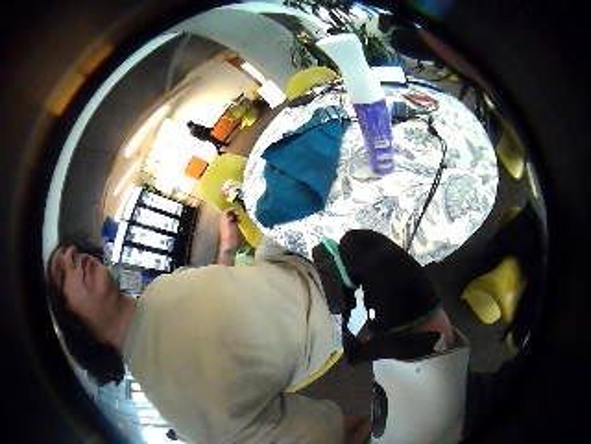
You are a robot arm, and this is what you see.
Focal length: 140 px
Between the surface at 213,348 and the surface at 244,167, the lens is nearest to the surface at 213,348.
The estimated depth of the surface at 344,182 from the camera is 27.4 cm.
Given the surface at 270,380 and the surface at 289,348, the farther one from the lens is the surface at 289,348.
Weighing the surface at 246,352 against the surface at 270,271 for camera distance, the nearer is the surface at 246,352.
The real-world distance between the surface at 246,352 and the surface at 270,271 is approximately 21.4 cm.
